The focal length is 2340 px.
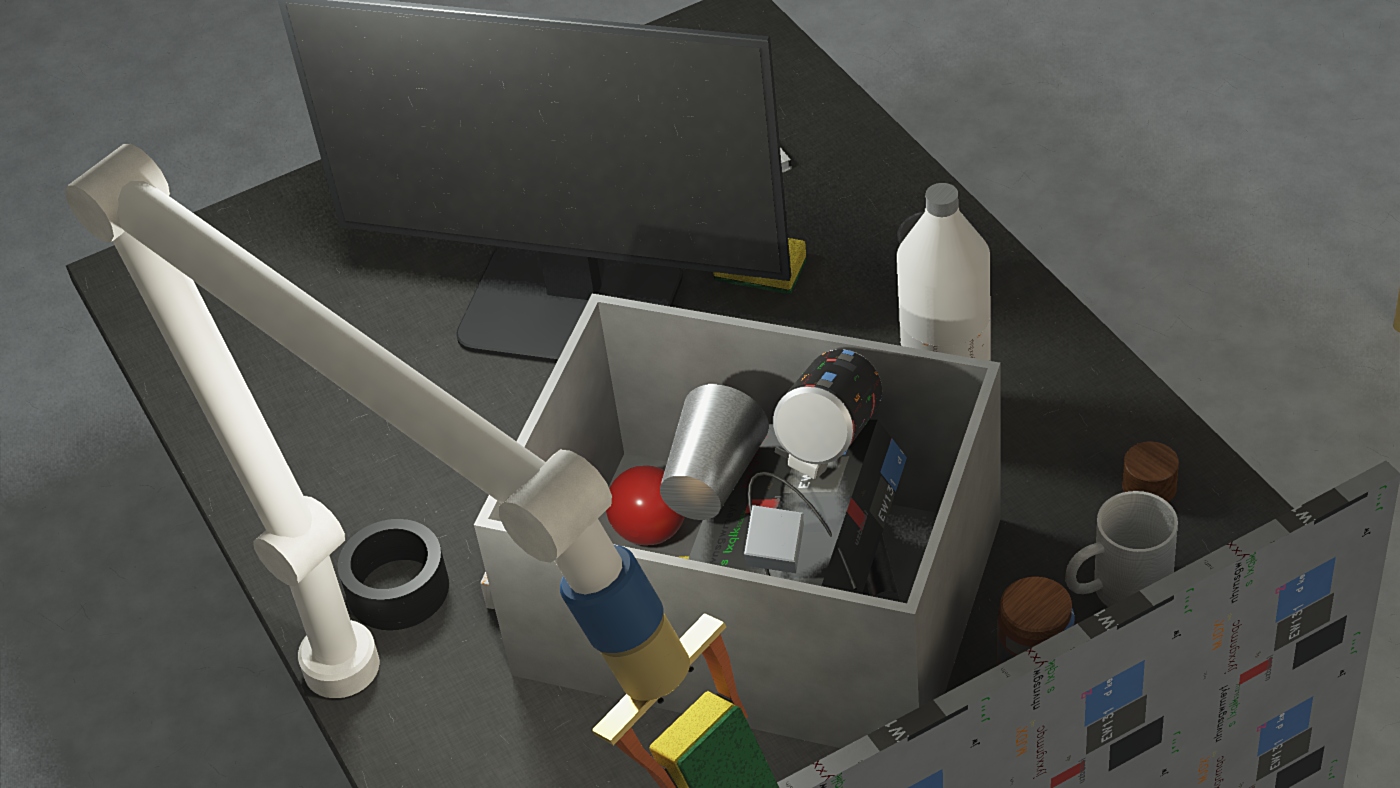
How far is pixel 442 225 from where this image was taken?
8.229 feet

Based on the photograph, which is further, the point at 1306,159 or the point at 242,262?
the point at 1306,159

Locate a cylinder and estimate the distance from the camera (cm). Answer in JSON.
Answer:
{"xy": [1151, 470], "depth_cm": 226.5}

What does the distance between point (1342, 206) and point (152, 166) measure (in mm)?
2133

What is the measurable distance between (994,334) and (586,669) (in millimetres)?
604

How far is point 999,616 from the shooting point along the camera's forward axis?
2.07m

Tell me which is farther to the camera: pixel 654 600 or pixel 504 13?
pixel 504 13

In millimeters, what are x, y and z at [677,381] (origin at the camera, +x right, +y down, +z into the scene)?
(-22, -12, 2286)

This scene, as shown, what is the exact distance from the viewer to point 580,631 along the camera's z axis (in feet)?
6.97

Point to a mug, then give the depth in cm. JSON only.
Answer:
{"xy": [1128, 547], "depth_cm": 223.4}

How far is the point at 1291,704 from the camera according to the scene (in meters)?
2.27

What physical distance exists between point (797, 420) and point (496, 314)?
1.850 feet

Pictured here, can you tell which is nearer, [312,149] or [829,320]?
[829,320]

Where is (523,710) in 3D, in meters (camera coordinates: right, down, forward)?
(-0.165, 0.296, 2.186)

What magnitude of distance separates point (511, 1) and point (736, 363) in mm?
1935

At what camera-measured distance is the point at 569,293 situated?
8.358 feet

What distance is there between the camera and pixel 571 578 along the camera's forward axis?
1.69 m

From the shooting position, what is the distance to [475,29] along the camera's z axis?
2.29 metres

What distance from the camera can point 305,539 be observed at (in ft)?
6.81
